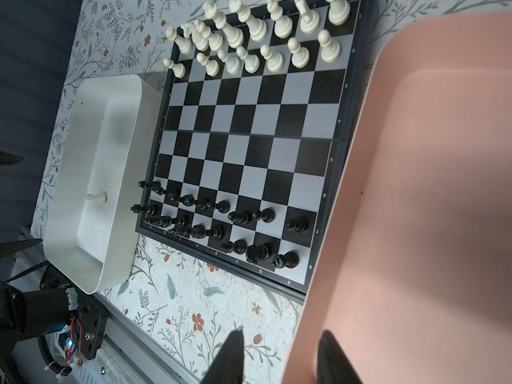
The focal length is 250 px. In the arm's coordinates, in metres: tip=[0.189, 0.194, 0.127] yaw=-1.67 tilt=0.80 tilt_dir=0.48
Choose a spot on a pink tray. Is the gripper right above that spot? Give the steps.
Pink tray: pixel (511, 182)
Going straight down, the gripper lands at: (350, 296)
Error right in the image ≈ 0.105 m
Error up in the image ≈ 0.073 m
Image right, in the arm's axes = (cos(yaw), sin(yaw)) = (cos(-1.67), sin(-1.67)) = (-0.099, -0.995)
Image up, in the arm's axes = (-sin(yaw), cos(yaw)) = (0.995, -0.099)
Move = error right × image right + error up × image up = 0.105 × (-0.099, -0.995) + 0.073 × (0.995, -0.099) = (0.062, -0.112) m
Goal = tip + move = (0.189, 0.194) + (0.062, -0.112) = (0.251, 0.082) m
Length of the move = √(0.062² + (-0.112)²) = 0.128 m
Lined up (within 0.02 m)? 0.128 ≥ 0.02, so no
